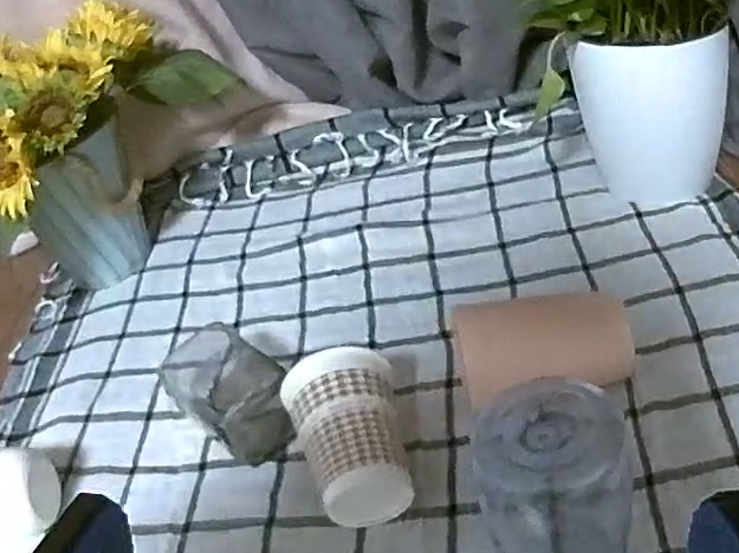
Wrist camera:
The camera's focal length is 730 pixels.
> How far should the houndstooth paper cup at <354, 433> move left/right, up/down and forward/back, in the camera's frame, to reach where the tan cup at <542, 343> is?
0.110 m right, 0.049 m up and 0.022 m forward
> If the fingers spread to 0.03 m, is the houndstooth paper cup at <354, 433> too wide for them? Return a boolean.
True
